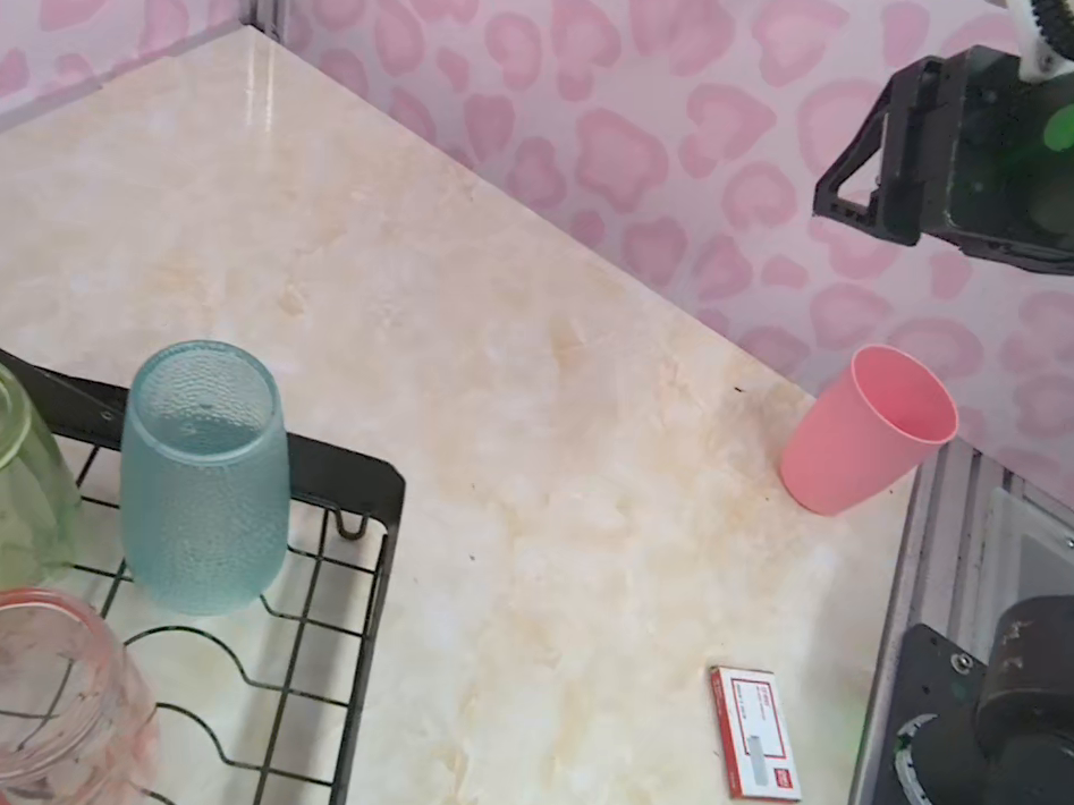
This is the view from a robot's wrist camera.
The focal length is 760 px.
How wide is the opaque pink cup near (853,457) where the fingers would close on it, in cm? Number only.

7.5

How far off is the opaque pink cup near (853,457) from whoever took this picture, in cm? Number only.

52.0

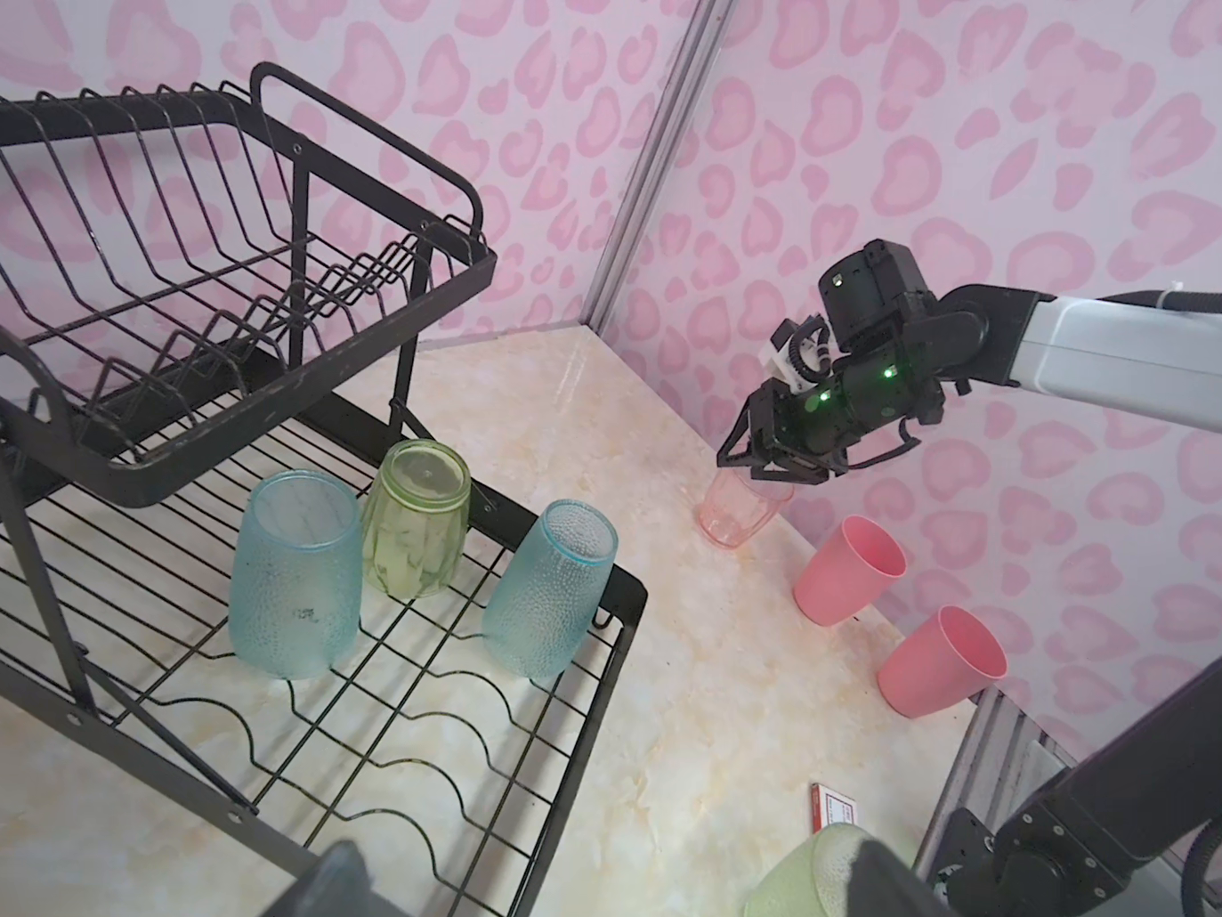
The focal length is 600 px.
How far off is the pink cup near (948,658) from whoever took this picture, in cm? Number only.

57.8

